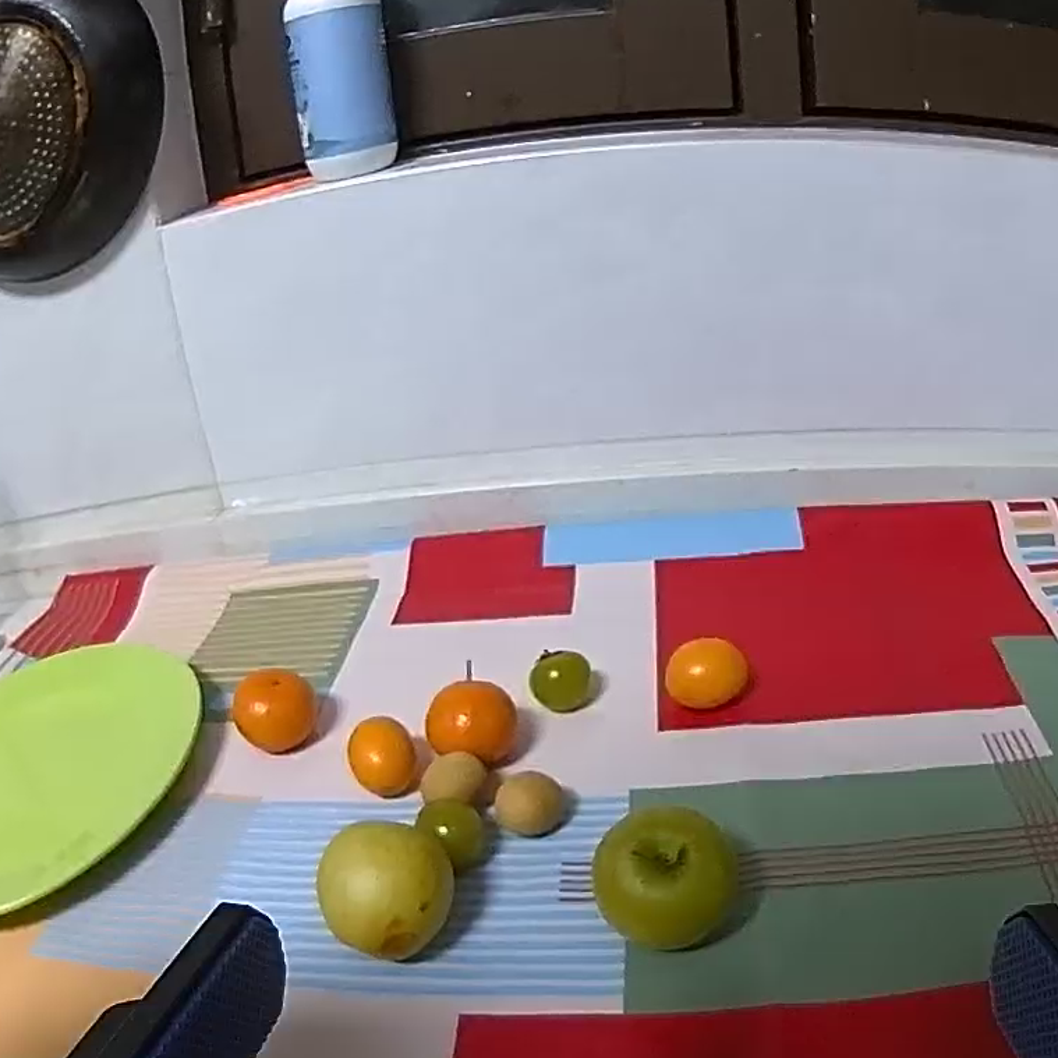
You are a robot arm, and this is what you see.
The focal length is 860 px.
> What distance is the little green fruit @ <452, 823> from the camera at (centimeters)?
Around 31.5 centimeters
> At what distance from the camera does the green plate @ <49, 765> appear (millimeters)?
Around 379 millimeters
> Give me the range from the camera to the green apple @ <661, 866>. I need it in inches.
Around 10.6 inches
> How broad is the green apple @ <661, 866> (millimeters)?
Around 46 millimeters
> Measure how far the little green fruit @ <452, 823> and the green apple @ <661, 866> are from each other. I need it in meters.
Around 0.090 meters
